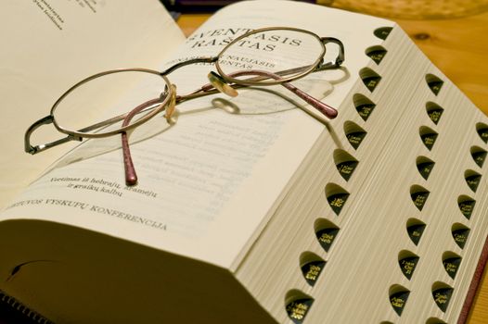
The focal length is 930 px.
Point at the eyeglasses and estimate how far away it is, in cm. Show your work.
Pixel: (158, 93)
Edges: (27, 130), (341, 43)
Span in pixels = √((341 − 27)² + (130 − 43)²) = 326 px
Real span ≈ 13.6 cm
Distance = focal length × real span / span in pixels = 930 × 13.6 / 326 = 38.8 cm
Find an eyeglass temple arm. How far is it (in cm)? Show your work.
Pixel: (288, 86)
Edges: (203, 86), (335, 108)
Span in pixels = √((335 − 203)² + (108 − 86)²) = 134 px
Real span ≈ 5.0 cm
Distance = focal length × real span / span in pixels = 930 × 5.0 / 134 = 34.7 cm
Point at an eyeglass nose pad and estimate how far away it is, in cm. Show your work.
Pixel: (171, 105)
Edges: (168, 123), (173, 84)
Span in pixels = √((173 − 168)² + (123 − 84)²) = 39 px
Real span ≈ 1.5 cm
Distance = focal length × real span / span in pixels = 930 × 1.5 / 39 = 35.8 cm
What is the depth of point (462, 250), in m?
0.376
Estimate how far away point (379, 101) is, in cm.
37.8
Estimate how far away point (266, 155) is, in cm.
33.4
